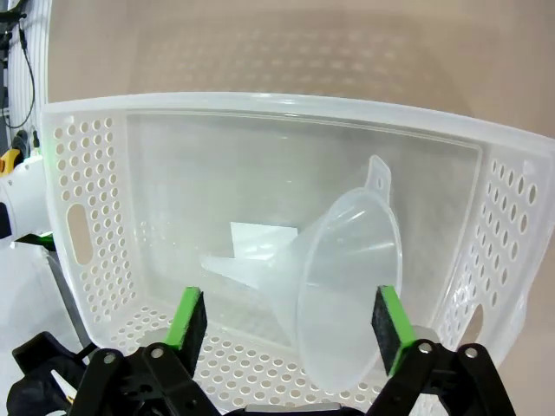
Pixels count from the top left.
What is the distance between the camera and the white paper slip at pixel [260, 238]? Looks like 8.7 in.
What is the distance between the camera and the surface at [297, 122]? Looks like 7.2 in.
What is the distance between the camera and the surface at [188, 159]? Looks like 8.8 in.
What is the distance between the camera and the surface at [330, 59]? Looks like 6.4 in.
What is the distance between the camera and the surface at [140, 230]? Looks like 10.6 in.
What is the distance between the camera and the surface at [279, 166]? Looks like 7.8 in.
